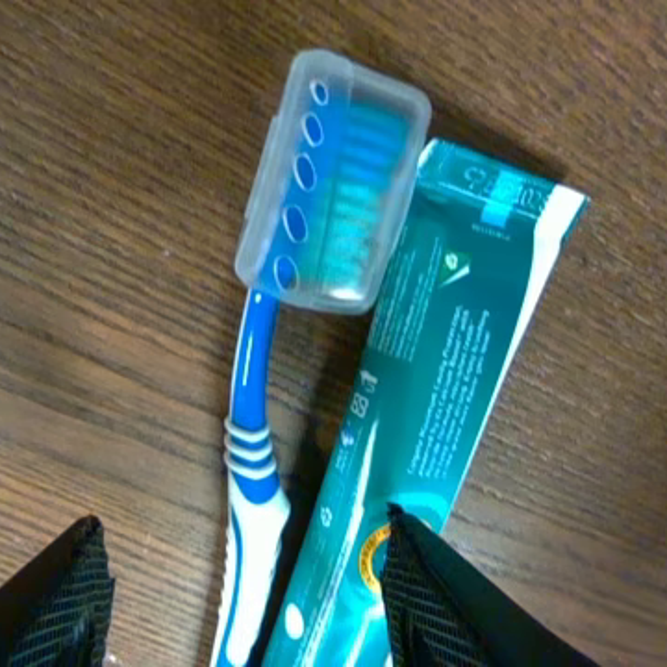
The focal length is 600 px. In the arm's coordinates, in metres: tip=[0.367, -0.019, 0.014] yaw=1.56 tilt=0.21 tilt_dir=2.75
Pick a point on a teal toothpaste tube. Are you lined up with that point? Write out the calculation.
Teal toothpaste tube: pixel (491, 219)
Going straight down, the gripper lands at: (240, 497)
Gap right in the picture ≈ 0.041 m
Gap up in the picture ≈ 0.050 m
Picture right, in the arm's axes = (cos(yaw), sin(yaw)) = (cos(1.56), sin(1.56)) = (0.011, 1.000)
Picture up, in the arm's axes = (-sin(yaw), cos(yaw)) = (-1.000, 0.011)
Move = gap right * picture right + gap up * picture up = 0.041 * (0.011, 1.000) + 0.050 * (-1.000, 0.011) = (-0.050, 0.042) m
Goal = tip + move = (0.367, -0.019) + (-0.050, 0.042) = (0.317, 0.023) m
Distance to move = sqrt((-0.050)^2 + 0.042^2) = 0.065 m
Lined up (within 0.02 m)? 0.065 >= 0.02, so no
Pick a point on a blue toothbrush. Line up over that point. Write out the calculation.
Blue toothbrush: pixel (334, 184)
Going straight down, the gripper lands at: (240, 497)
Gap right in the picture ≈ 0.013 m
Gap up in the picture ≈ 0.056 m
Picture right, in the arm's axes = (cos(yaw), sin(yaw)) = (cos(1.56), sin(1.56)) = (0.011, 1.000)
Picture up, in the arm's axes = (-sin(yaw), cos(yaw)) = (-1.000, 0.011)
Move = gap right * picture right + gap up * picture up = 0.013 * (0.011, 1.000) + 0.056 * (-1.000, 0.011) = (-0.056, 0.014) m
Goal = tip + move = (0.367, -0.019) + (-0.056, 0.014) = (0.311, -0.005) m
Distance to move = sqrt((-0.056)^2 + 0.014^2) = 0.058 m
Lined up to begin with (within 0.02 m)? 0.058 >= 0.02, so no
